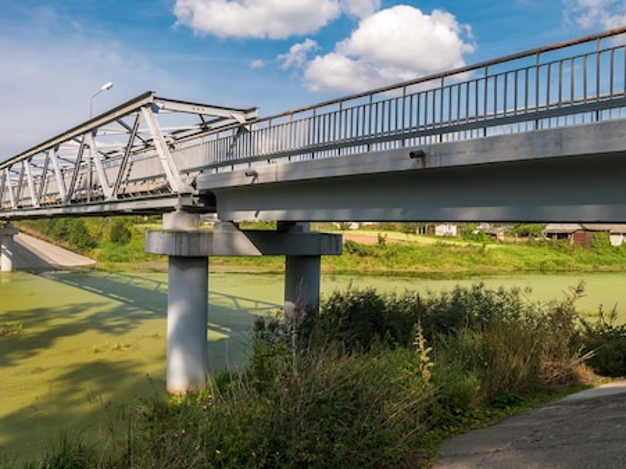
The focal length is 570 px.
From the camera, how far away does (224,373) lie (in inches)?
434

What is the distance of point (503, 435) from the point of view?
6080mm

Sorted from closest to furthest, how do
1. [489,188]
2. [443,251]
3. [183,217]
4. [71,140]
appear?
[489,188] → [183,217] → [71,140] → [443,251]

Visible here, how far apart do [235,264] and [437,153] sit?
132 feet

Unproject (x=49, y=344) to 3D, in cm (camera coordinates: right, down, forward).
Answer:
(-779, 326, 1639)

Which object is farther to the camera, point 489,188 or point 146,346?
point 146,346

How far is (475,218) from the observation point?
7999mm

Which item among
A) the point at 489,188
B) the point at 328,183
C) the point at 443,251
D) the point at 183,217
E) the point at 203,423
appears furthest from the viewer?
the point at 443,251

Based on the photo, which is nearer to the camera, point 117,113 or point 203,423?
point 203,423

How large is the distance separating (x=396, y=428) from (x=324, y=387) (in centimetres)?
79

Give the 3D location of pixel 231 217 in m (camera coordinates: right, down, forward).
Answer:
(-1.91, -0.40, 13.08)

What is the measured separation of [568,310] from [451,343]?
7.65 feet

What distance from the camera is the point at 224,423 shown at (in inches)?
220

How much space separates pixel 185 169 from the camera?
45.4 feet

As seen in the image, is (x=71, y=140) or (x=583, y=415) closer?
(x=583, y=415)

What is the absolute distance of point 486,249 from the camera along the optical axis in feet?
171

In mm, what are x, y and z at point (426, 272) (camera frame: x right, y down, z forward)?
(8584, 2887, 43603)

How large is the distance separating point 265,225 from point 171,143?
89.8 feet

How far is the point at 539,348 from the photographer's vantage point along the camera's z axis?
848 cm

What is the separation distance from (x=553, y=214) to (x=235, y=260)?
4320cm

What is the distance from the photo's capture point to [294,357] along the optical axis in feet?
20.6

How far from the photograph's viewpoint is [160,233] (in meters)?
12.4

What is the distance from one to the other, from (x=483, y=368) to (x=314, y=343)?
7.87ft
